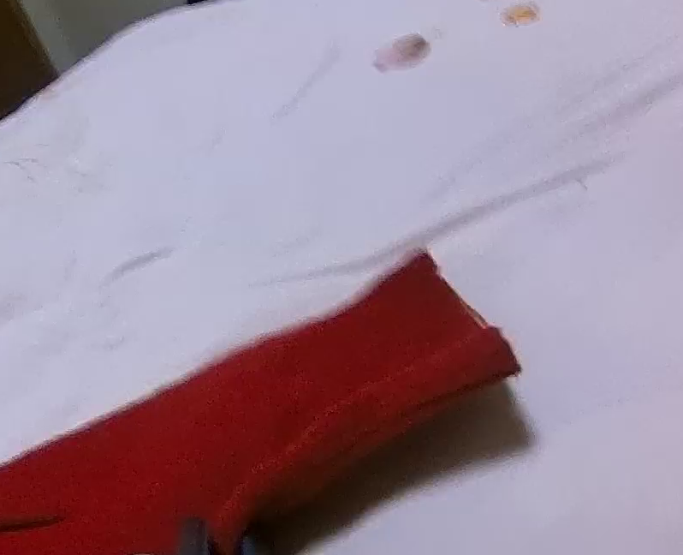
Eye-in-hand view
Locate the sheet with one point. <327, 143>
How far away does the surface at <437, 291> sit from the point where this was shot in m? Around 0.191 m.
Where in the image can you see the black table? There isn't a black table in this view.
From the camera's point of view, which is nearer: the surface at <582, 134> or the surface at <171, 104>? The surface at <582, 134> is closer.
